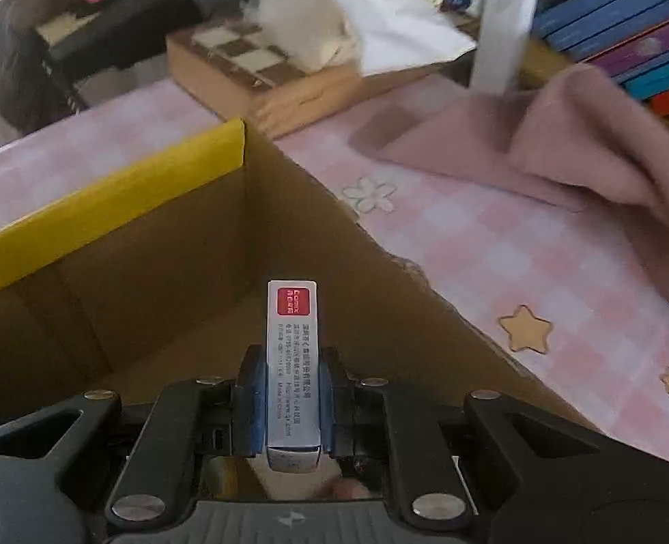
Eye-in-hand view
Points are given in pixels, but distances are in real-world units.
Q1. how far the spot at (219, 11) from the spot at (319, 207)
A1. Close to 446 mm.

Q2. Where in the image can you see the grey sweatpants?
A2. I can't spot any grey sweatpants.

